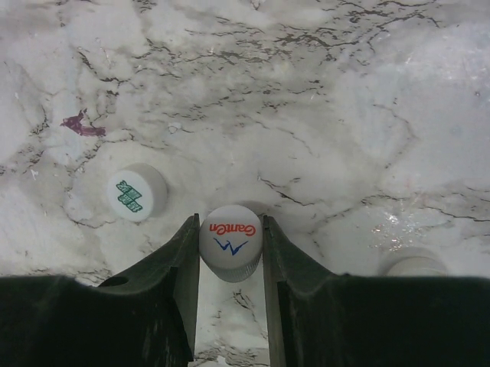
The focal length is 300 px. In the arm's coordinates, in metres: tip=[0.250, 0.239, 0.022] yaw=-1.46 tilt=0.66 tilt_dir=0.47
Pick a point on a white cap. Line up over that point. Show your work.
White cap: pixel (136, 189)
Spot straight below the gripper: (235, 224)
Error right in the picture: about -0.052 m
Error up in the picture: about 0.016 m
Picture right, in the arm's axes = (cos(yaw), sin(yaw)) = (cos(-1.46), sin(-1.46)) = (0.111, -0.994)
Picture up, in the arm's axes = (-sin(yaw), cos(yaw)) = (0.994, 0.111)
Move = error right * picture right + error up * picture up = -0.052 * (0.111, -0.994) + 0.016 * (0.994, 0.111) = (0.010, 0.053) m
Goal = tip + move = (0.250, 0.239) + (0.010, 0.053) = (0.260, 0.292) m
Distance to move = sqrt(0.010^2 + 0.053^2) = 0.054 m
Already lined up (within 0.02 m)? 0.054 >= 0.02, so no
